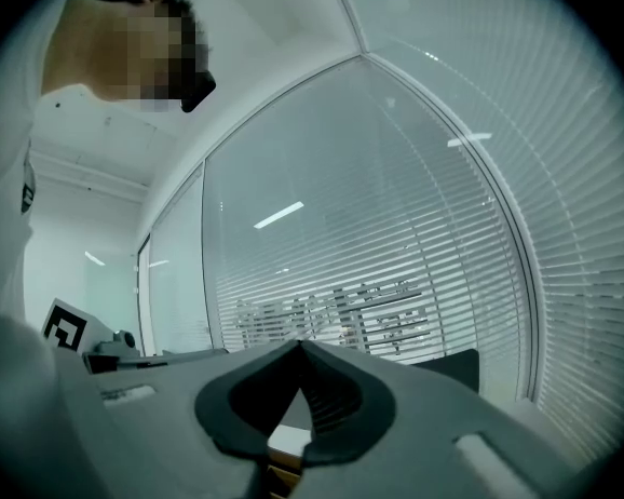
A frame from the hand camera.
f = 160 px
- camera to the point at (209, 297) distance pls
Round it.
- The camera is 0.71 m from the point at (209, 297).
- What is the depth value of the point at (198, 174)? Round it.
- Somewhere near 0.99 m.
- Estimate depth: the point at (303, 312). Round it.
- The depth is 0.51 m.
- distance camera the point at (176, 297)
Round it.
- Roughly 0.88 m.
